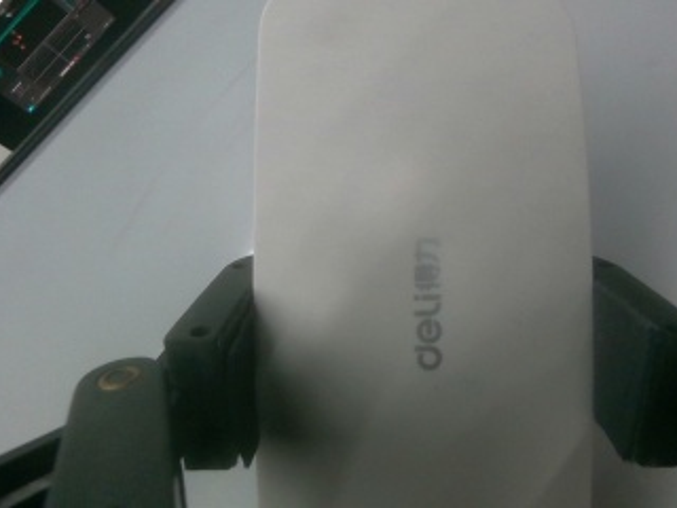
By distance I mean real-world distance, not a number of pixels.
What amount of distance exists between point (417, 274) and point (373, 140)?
27 mm

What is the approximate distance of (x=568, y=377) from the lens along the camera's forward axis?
8.2 cm

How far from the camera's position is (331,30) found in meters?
0.089

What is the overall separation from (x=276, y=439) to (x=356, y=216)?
43mm

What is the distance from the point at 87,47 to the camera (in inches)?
56.16

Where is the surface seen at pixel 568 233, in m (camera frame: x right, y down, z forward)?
(0.043, -0.004, 0.083)

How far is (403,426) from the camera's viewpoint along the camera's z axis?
0.083 m

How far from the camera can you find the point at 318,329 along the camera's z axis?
3.34 inches

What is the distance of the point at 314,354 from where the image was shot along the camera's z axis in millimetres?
85

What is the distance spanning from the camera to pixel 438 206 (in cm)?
8.5

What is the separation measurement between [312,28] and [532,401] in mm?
82

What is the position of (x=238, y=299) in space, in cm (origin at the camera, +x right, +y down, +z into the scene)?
(-1.8, 0.8, 8.4)

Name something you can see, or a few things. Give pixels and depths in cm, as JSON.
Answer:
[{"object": "eraser", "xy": [422, 255], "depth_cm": 8.4}]

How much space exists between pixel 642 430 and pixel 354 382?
47 mm

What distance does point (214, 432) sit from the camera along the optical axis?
0.074 meters
